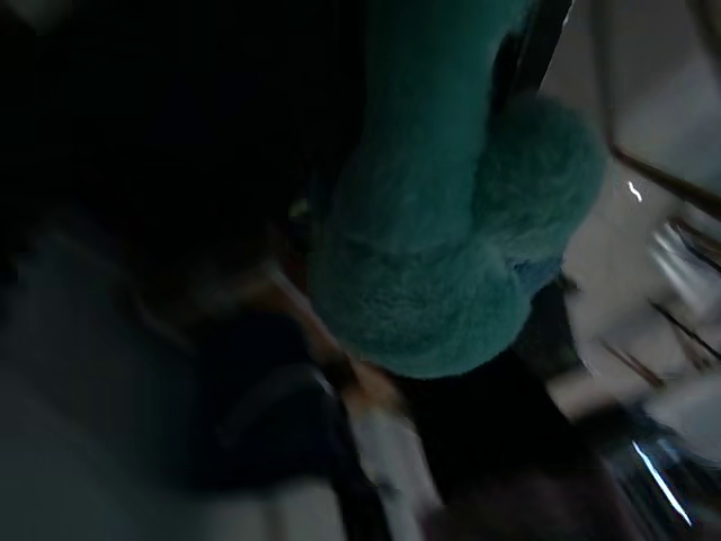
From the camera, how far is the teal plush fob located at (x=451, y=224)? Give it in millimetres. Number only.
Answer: 69
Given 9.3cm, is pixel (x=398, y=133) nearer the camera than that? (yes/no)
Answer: Yes.
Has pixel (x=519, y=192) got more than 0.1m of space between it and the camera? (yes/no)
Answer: No.
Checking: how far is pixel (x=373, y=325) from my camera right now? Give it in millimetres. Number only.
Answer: 81
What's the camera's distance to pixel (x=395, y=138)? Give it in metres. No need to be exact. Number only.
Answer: 0.06
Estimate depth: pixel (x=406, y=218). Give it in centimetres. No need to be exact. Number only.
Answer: 7
